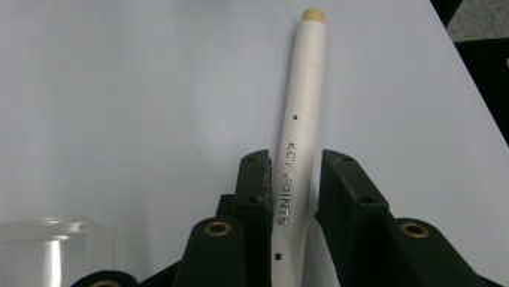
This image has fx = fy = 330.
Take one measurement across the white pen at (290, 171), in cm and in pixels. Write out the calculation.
Real size: about 1.0 cm
Edge pixels: (277, 170), (311, 174)
Size in pixels = sqrt((311 - 277)^2 + (174 - 170)^2) = 34 px
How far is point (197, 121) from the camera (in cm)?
12.4
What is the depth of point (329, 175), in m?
0.09
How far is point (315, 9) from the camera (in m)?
0.14
